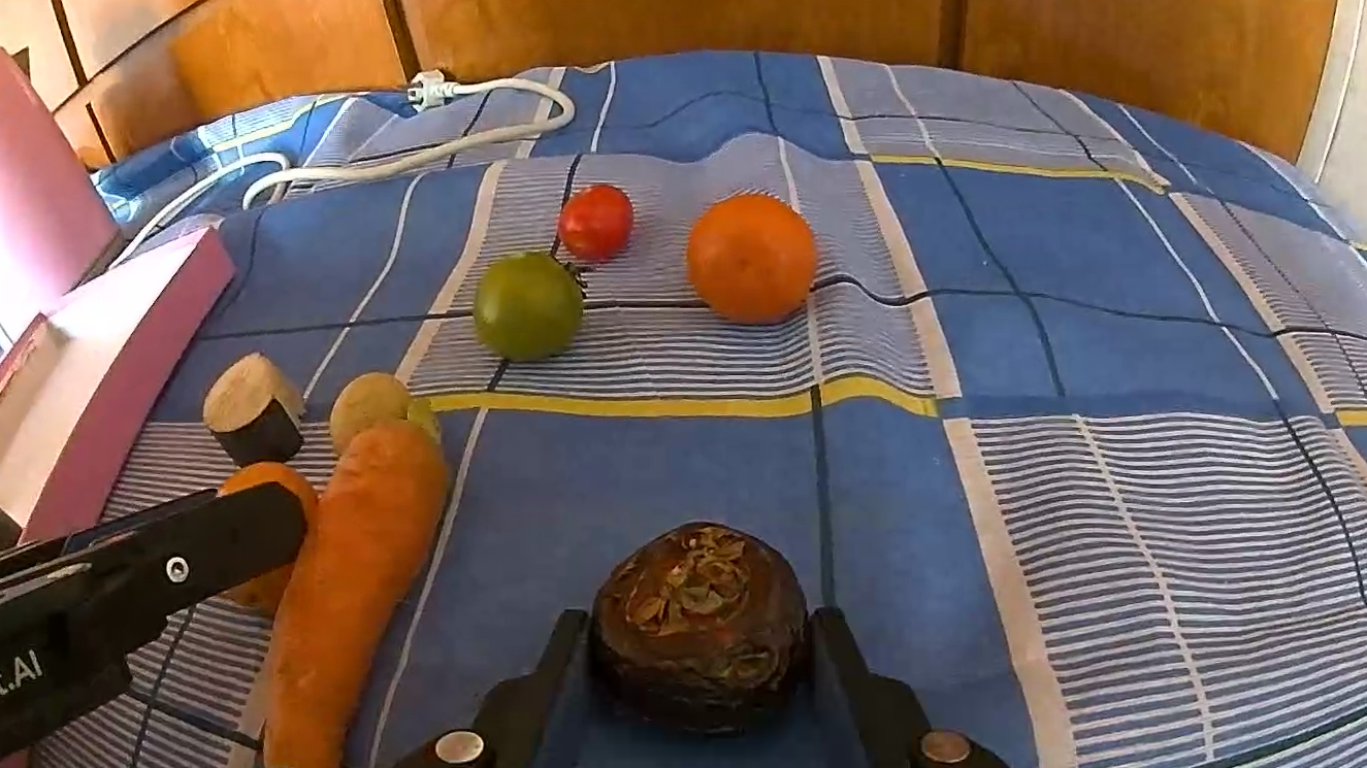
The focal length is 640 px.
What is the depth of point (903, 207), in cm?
23.1
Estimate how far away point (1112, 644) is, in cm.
10.9
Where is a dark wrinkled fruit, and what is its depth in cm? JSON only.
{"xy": [698, 641], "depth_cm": 10.5}
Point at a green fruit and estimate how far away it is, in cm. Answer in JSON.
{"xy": [526, 306], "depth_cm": 17.4}
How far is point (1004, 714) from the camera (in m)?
0.10
